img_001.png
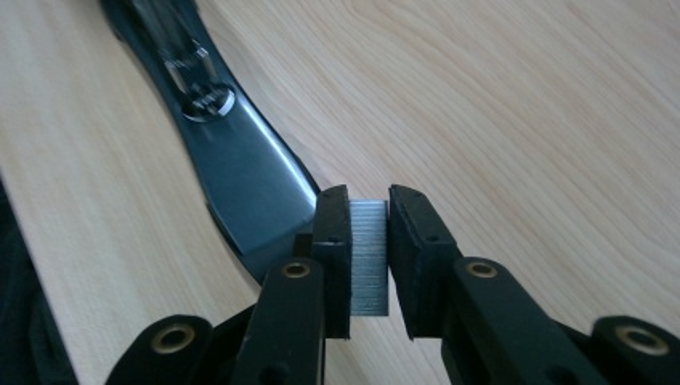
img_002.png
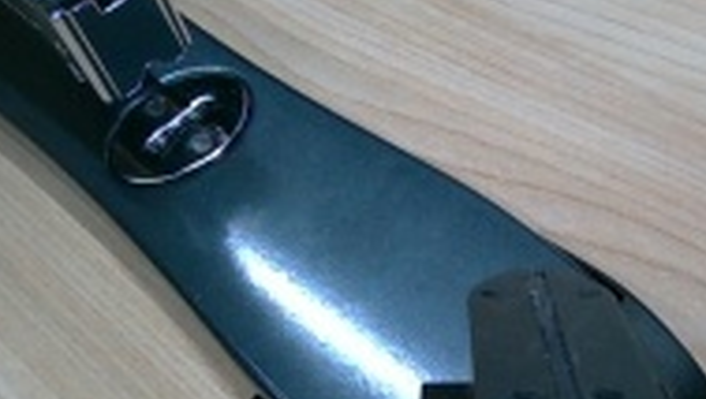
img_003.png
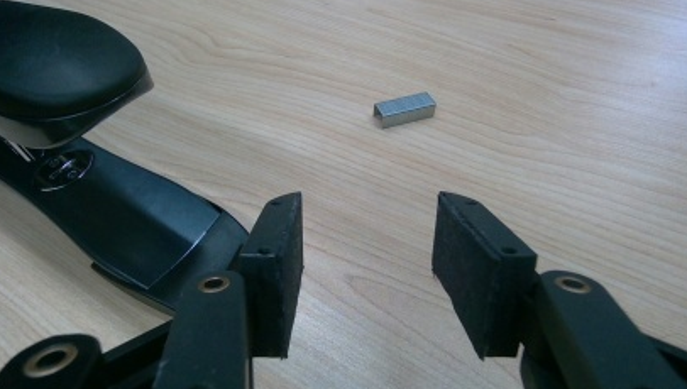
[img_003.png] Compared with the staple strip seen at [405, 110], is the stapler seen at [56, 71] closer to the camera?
Yep.
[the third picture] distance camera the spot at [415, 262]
Approximately 16.4 cm.
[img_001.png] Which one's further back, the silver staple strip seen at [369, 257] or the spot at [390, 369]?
The spot at [390, 369].
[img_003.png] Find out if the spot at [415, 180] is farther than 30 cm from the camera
Nope.
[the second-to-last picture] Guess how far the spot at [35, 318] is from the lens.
Approximately 15.4 cm.
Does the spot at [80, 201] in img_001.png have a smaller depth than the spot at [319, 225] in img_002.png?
Nope.
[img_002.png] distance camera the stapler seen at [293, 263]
Approximately 13.4 cm.
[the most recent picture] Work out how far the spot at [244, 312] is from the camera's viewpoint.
Approximately 6.1 cm.
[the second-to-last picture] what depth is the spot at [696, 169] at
Approximately 14.3 cm.
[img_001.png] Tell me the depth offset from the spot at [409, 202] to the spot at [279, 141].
Approximately 8.3 cm.
